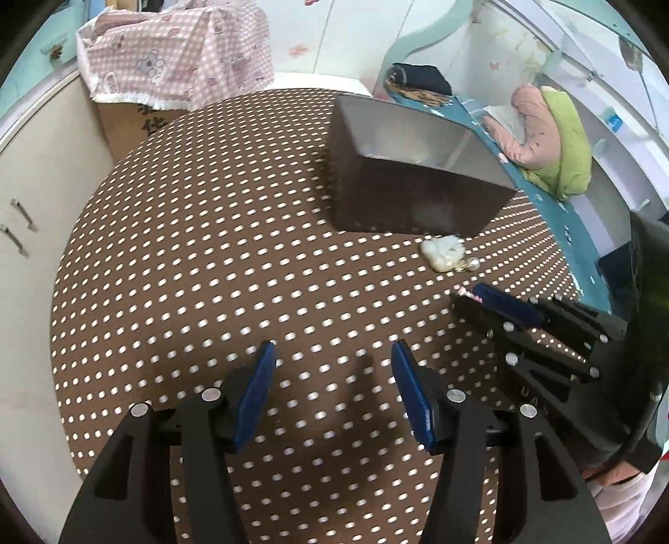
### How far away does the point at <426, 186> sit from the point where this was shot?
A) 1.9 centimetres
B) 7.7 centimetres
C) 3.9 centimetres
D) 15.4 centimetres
D

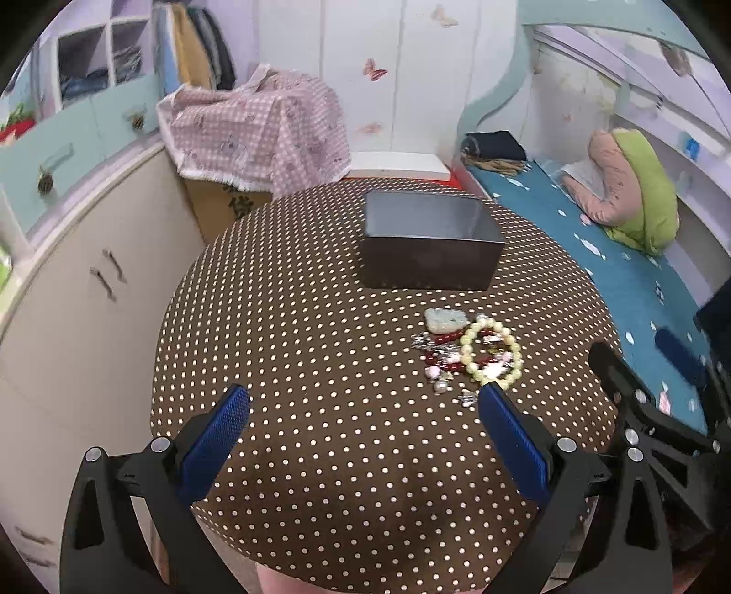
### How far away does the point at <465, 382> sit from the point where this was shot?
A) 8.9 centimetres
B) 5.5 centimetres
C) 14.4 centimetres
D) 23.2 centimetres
D

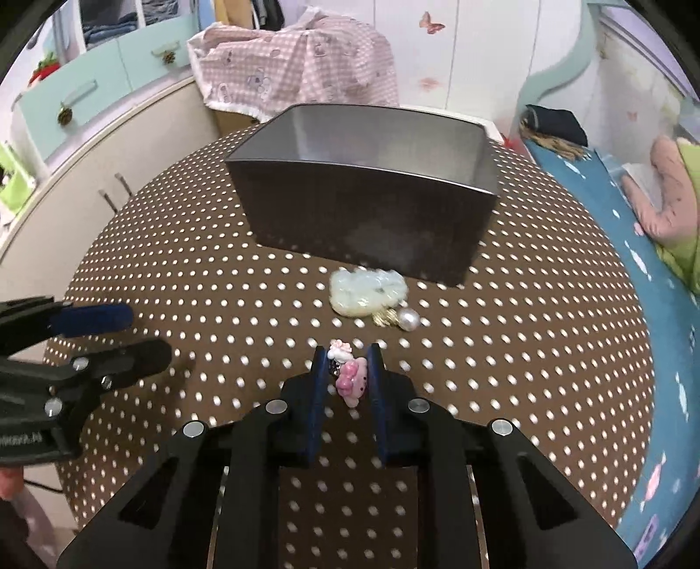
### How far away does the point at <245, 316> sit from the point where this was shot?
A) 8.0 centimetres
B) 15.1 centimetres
B

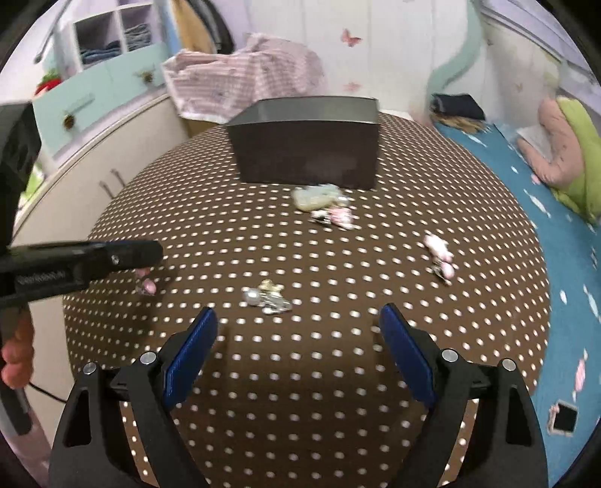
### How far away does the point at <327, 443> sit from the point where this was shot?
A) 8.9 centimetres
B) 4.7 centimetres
A

